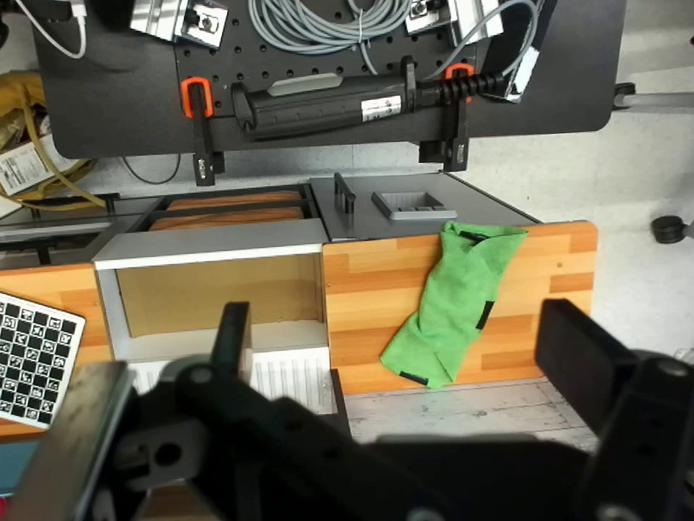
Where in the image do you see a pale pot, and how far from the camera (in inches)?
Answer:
no pale pot visible
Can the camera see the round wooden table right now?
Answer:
no
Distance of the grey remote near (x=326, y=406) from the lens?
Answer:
not in the image
